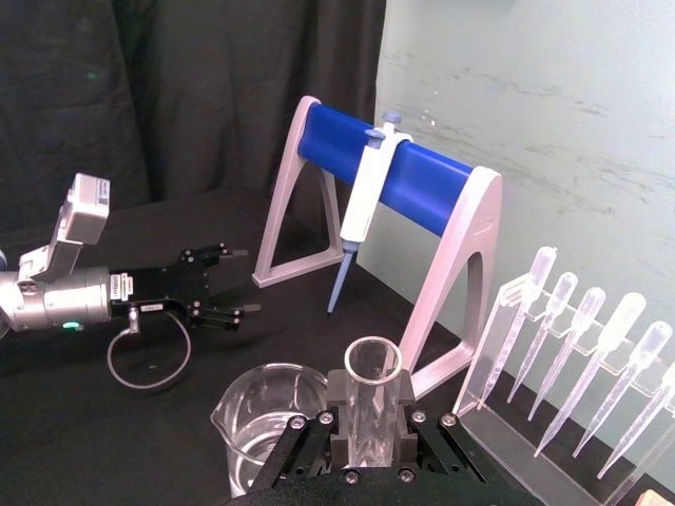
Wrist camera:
Prompt: farther from camera: the spot at pixel (643, 72) or the spot at pixel (258, 131)?
Response: the spot at pixel (258, 131)

Prompt: Which sits further from the lens, the spot at pixel (513, 65) or the spot at pixel (498, 202)?
Response: the spot at pixel (513, 65)

Prompt: What's the range from the camera to the spot at pixel (140, 46)? A rough figure will do.
Response: 69 cm

Prompt: depth of the spot at pixel (637, 83)
A rough figure will do.
Response: 58 cm

Prompt: how far away is the spot at pixel (367, 269) from the camera in this shot
A rough figure will do.
Response: 117 cm

